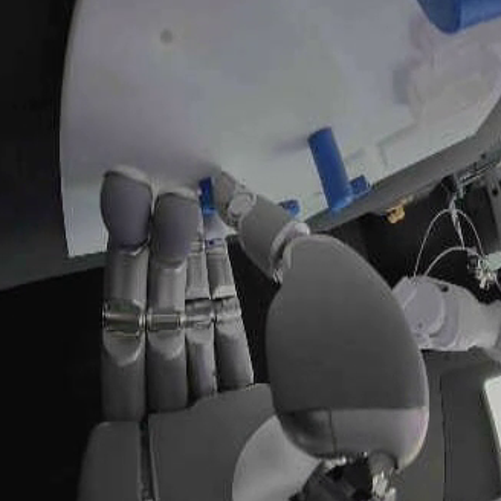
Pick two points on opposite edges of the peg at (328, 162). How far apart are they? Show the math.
Actual size ≈ 4.3 cm
Opposite edges: (318, 131), (342, 206)
Size in the image = √((342 - 318)² + (206 - 131)²) = 79 px
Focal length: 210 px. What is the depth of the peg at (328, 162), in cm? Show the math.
Distance from the camera = focal length · actual size / size in the image = 210 · 4.3 / 79 = 11.4 cm
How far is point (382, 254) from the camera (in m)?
2.603
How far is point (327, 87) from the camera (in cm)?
8.8
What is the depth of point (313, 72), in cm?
7.7
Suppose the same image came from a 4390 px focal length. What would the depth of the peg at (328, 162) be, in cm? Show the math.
Distance from the camera = focal length · actual size / size in the image = 4390 · 4.3 / 79 = 238.9 cm
